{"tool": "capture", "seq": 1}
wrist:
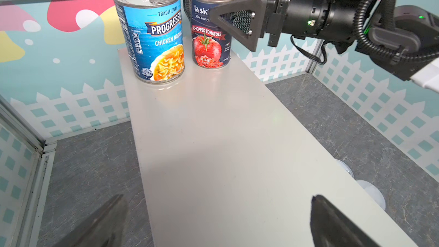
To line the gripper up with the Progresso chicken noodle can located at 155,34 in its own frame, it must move five centimetres up.
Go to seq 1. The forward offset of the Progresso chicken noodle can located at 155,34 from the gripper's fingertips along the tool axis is nineteen centimetres.
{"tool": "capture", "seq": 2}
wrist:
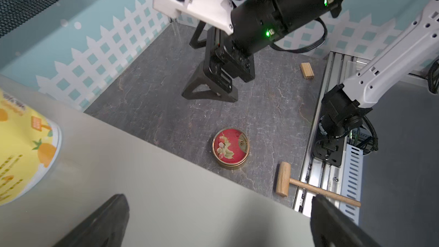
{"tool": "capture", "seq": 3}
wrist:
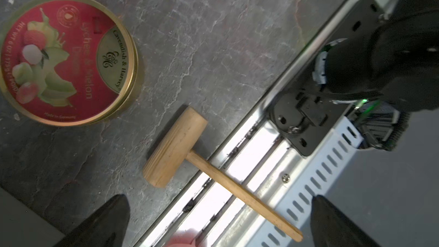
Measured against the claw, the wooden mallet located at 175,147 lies left.
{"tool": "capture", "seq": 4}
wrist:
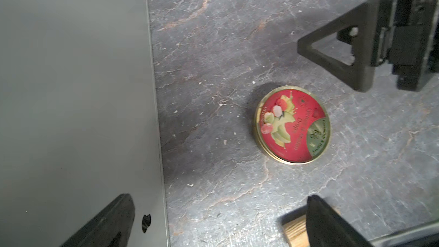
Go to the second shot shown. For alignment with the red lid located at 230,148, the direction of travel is right.
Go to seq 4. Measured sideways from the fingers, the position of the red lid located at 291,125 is ten centimetres to the right.
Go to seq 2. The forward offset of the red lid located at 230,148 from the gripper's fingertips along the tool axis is thirty-two centimetres.
